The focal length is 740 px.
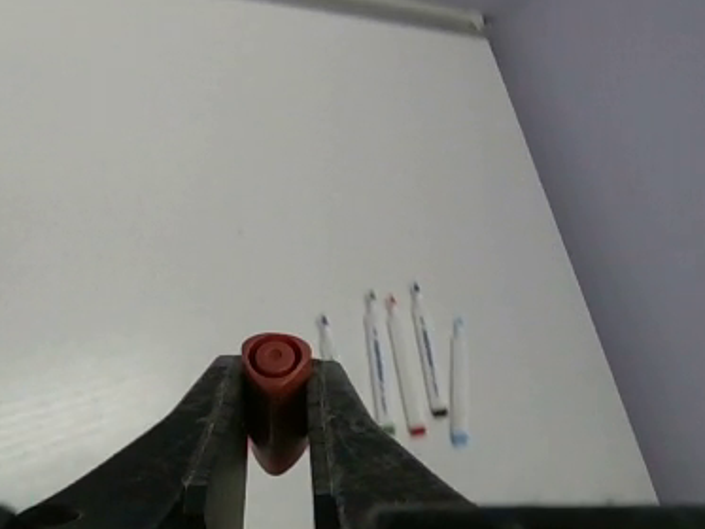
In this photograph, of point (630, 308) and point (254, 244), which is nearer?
point (254, 244)

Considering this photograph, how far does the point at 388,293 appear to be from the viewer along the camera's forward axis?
60.1cm

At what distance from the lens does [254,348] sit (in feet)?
0.431

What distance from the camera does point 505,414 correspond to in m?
0.658

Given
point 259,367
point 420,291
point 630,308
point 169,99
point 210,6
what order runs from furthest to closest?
point 630,308 > point 420,291 > point 210,6 > point 169,99 > point 259,367

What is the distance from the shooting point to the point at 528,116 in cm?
90.3

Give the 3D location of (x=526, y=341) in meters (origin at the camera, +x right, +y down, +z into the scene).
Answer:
(0.167, 0.074, 0.722)

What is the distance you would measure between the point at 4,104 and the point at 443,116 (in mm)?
446

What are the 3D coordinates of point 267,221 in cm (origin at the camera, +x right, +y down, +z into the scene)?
(-6.2, -3.0, 53.3)

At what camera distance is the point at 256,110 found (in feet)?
1.848

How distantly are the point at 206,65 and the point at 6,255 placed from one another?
22.5cm

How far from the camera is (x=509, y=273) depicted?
0.740m

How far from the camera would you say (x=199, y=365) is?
452mm

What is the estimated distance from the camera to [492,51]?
92.1cm

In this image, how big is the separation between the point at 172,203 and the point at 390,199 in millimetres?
224

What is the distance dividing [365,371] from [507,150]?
0.370 m

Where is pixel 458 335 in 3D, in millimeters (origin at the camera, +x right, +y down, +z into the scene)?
(91, 62, 648)

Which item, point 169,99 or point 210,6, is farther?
point 210,6

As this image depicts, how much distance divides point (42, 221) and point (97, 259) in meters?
0.037

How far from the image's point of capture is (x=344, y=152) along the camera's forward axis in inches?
24.46

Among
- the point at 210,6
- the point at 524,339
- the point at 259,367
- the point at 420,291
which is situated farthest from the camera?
the point at 524,339

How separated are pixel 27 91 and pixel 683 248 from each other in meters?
0.670

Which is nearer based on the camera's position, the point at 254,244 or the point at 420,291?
the point at 254,244
